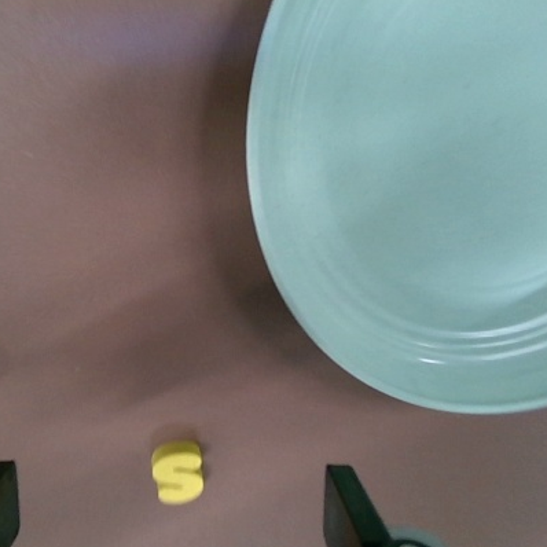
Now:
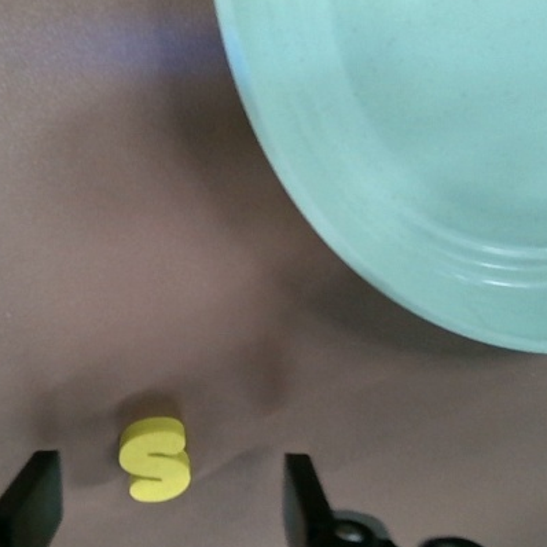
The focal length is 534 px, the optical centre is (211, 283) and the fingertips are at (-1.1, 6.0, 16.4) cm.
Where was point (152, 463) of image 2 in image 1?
[176, 476]
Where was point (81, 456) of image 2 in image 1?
[123, 470]
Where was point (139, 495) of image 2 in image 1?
[165, 498]
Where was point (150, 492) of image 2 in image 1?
[173, 496]
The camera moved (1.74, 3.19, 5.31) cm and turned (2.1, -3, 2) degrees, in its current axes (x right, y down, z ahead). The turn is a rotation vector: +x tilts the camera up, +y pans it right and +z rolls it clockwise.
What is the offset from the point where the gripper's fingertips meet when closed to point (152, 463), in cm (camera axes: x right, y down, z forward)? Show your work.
Match in image 1: (176, 476)
Lens distortion: small
Without the rotation = (176, 476) rotated by (-2.1, 3, -2) degrees = (211, 499)
Parallax in x = 211 - 152 = 59 px
Pixels from centre = 211 - 211 = 0 px
Depth = (focal length * move right - pixels from centre * move ahead) / parallax = (534 * 1.74 - 0 * 5.31) / 59 = (929.16 - 0) / 59 = 929.16 / 59 = 15.7 cm
Right of the camera = (x - centre x) * depth / focal length = (152 - 211) * 15.7 / 534 = -1.7 cm
Down from the camera = (y - centre y) * depth / focal length = (463 - 283) * 15.7 / 534 = 5.3 cm
From the fingertips = (right, down, depth) - fingertips = (-1.7, 5.3, 15.7) - (-1.1, 6.0, 16.4) = (-0.6, -0.7, -0.7) cm
Is that point where the fingertips would close? yes
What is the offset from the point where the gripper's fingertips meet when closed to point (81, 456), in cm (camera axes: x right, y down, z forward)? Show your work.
Match in image 1: (123, 470)
Lens distortion: small
Without the rotation = (123, 470) rotated by (-2.1, 3, -2) degrees = (157, 493)
Parallax in x = 157 - 81 = 76 px
Pixels from centre = 157 - 211 = -54 px
Depth = (focal length * move right - pixels from centre * move ahead) / parallax = (534 * 1.74 - (-54) * 5.31) / 76 = (929.16 - (-286.74)) / 76 = 1215.9 / 76 = 16.0 cm
Right of the camera = (x - centre x) * depth / focal length = (81 - 211) * 16.0 / 534 = -3.9 cm
Down from the camera = (y - centre y) * depth / focal length = (456 - 283) * 16.0 / 534 = 5.2 cm
From the fingertips = (right, down, depth) - fingertips = (-3.9, 5.2, 16.0) - (-1.1, 6.0, 16.4) = (-2.8, -0.8, -0.4) cm
Is that point where the fingertips would close? maybe
